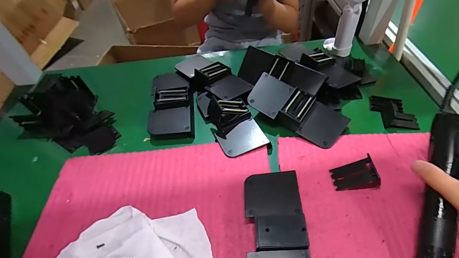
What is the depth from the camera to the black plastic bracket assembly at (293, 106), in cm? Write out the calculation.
Edge pixels: (255, 85), (340, 135)
True span across the view ≈ 16.4 cm
Apparent span = √((340 - 255)² + (135 - 85)²) = 99 px
Focal length ≈ 250 px
Depth = focal length · true span / apparent span = 250 · 16.4 / 99 = 41.4 cm
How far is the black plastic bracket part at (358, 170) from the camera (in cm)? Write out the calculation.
Edge pixels: (335, 189), (377, 171)
True span across the view ≈ 6.3 cm
Apparent span = √((377 - 335)² + (189 - 171)²) = 46 px
Depth = focal length · true span / apparent span = 250 · 6.3 / 46 = 34.2 cm
